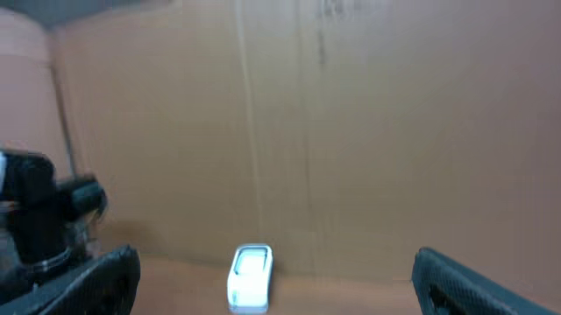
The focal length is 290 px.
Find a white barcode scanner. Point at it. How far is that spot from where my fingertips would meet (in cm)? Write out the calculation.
Where the fingertips would meet: at (277, 260), depth ≈ 9.5 cm
White barcode scanner: at (252, 263), depth ≈ 65.7 cm
Ahead = object depth - fingertip depth = 65.7 - 9.5 = 56.2 cm
Right of the fingertips ≈ -6.0 cm
Down from the fingertips ≈ 21.5 cm
Distance = √(ahead² + right² + down²) = √(56.2² + (-6.0)² + 21.5²) = 60.5 cm
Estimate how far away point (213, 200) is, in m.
0.79
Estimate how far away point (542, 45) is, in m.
0.49
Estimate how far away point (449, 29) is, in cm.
53.4
